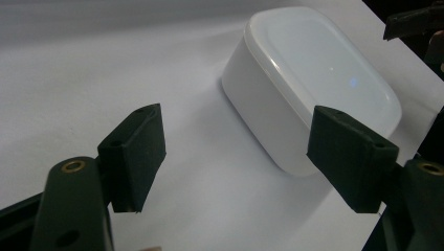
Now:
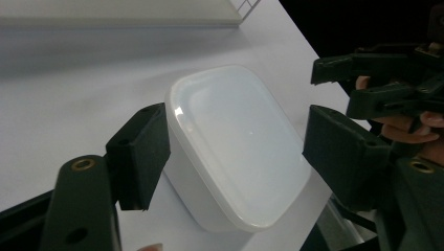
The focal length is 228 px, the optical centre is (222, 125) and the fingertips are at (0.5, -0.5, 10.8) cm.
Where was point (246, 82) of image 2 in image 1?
[317, 22]
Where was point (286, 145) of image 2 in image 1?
[368, 85]
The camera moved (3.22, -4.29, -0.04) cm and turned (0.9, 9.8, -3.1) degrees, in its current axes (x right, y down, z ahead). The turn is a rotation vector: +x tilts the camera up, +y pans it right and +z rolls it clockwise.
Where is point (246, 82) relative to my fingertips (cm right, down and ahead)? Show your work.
Same point in image 1: (317, 22)
Lens distortion: small
With the camera's turn undone = (317, 22) rotated by (-0.9, -9.8, 3.1) degrees = (278, 36)
Parallax in y = 36 - 82 = -46 px
Pixels from centre = 36 - 125 = -89 px
Depth = (focal length * move down - pixels from centre * move ahead) / parallax = (228 * (-4.29) - (-89) * (-0.04)) / (-46) = (-978.12 - 3.56) / (-46) = -981.68 / (-46) = 21.3 cm
Right of the camera = (x - centre x) * depth / focal length = (246 - 222) * 21.3 / 228 = 2.2 cm
Down from the camera = (y - centre y) * depth / focal length = (82 - 125) * 21.3 / 228 = -4.0 cm
Offset = (right, down, depth) - fingertips = (2.2, -4.0, 21.3) - (0.5, -0.5, 10.8) = (1.7, -3.5, 10.5) cm
If I closed now, would that point be between the fingertips? no
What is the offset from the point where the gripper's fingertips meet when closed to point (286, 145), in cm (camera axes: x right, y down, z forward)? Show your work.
Same point in image 1: (368, 85)
Lens distortion: small
With the camera's turn undone = (368, 85) rotated by (-0.9, -9.8, 3.1) degrees = (319, 98)
Parallax in y = 98 - 145 = -47 px
Pixels from centre = 98 - 125 = -27 px
Depth = (focal length * move down - pixels from centre * move ahead) / parallax = (228 * (-4.29) - (-27) * (-0.04)) / (-47) = (-978.12 - 1.08) / (-47) = -979.2 / (-47) = 20.8 cm
Right of the camera = (x - centre x) * depth / focal length = (286 - 222) * 20.8 / 228 = 5.8 cm
Down from the camera = (y - centre y) * depth / focal length = (145 - 125) * 20.8 / 228 = 1.8 cm
Offset = (right, down, depth) - fingertips = (5.8, 1.8, 20.8) - (0.5, -0.5, 10.8) = (5.3, 2.3, 10.0) cm
If I closed now, would that point be between the fingertips? no
